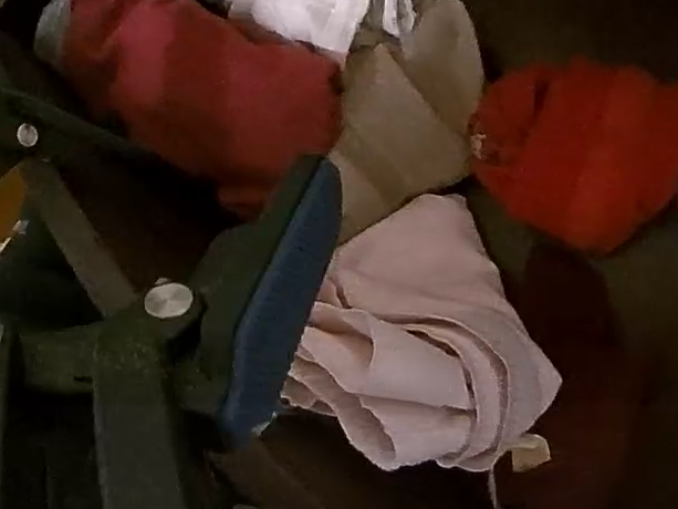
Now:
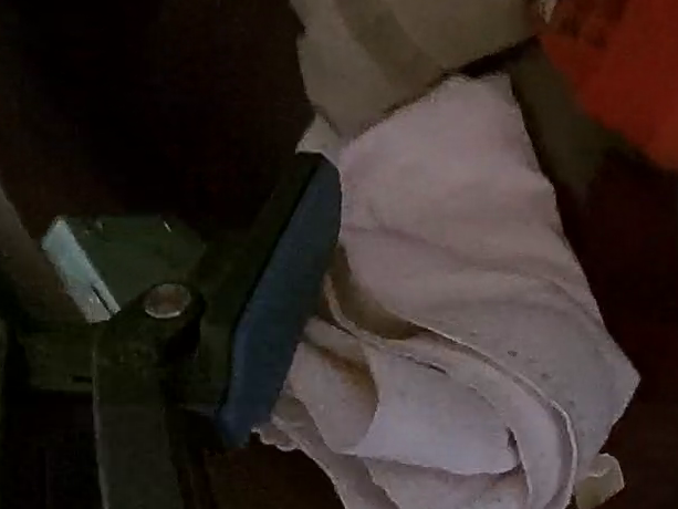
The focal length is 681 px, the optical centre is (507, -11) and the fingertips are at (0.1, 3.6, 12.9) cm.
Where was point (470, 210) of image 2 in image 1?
[437, 278]
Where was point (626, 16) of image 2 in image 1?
[529, 142]
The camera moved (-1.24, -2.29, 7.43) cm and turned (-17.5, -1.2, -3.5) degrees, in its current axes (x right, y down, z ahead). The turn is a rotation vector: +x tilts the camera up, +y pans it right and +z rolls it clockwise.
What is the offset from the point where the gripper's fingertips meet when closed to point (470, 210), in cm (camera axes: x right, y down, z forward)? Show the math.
In image 1: (437, 278)
Lens distortion: too large to triangulate
Estimated depth ≈ 13.0 cm
Right of the camera ≈ -0.7 cm
Down from the camera ≈ 4.4 cm
Offset = (right, down, depth) - fingertips = (-0.7, 4.4, 13.0) - (0.1, 3.6, 12.9) = (-0.8, 0.8, 0.1) cm
Between the fingers? yes
